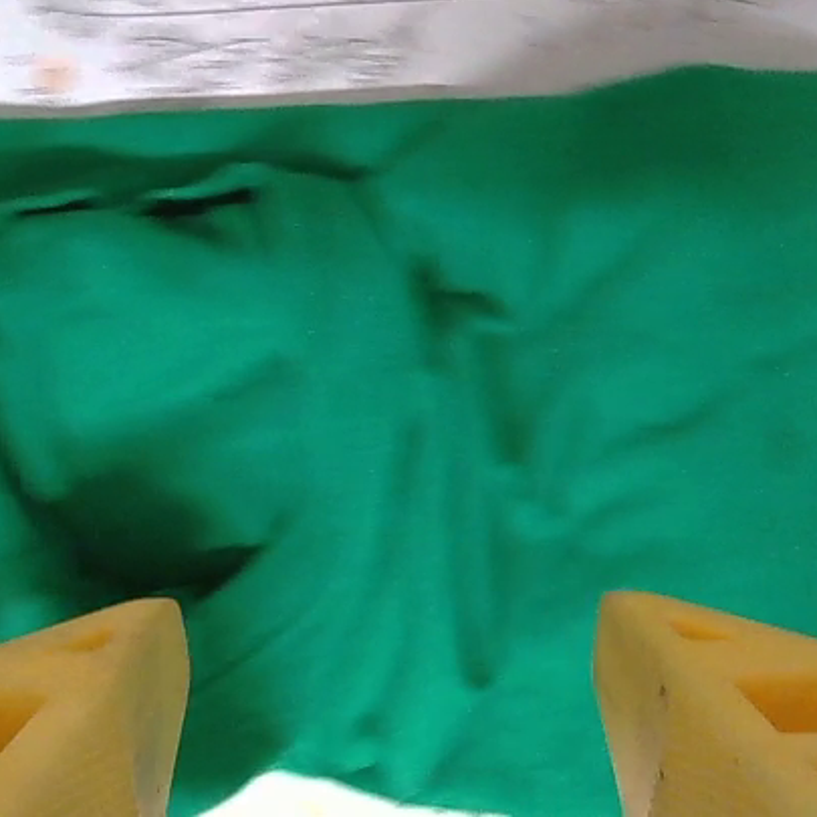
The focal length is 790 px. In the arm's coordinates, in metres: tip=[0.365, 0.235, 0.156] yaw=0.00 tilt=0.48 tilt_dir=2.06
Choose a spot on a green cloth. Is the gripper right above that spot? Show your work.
Green cloth: at (372, 382)
Spot straight below the gripper: (485, 472)
Error right in the picture ≈ -0.026 m
Error up in the picture ≈ 0.022 m
Picture right, in the arm's axes = (cos(yaw), sin(yaw)) = (cos(0.00), sin(0.00)) = (1.000, 0.000)
Picture up, in the arm's axes = (-sin(yaw), cos(yaw)) = (0.000, 1.000)
Move = error right × picture right + error up × picture up = -0.026 × (1.000, 0.000) + 0.022 × (0.000, 1.000) = (-0.026, 0.022) m
New position = tip + move = (0.365, 0.235) + (-0.026, 0.022) = (0.339, 0.257) m
Distance to move = √((-0.026)² + 0.022²) = 0.034 m
Lined up (within 0.02 m)? 0.034 ≥ 0.02, so no
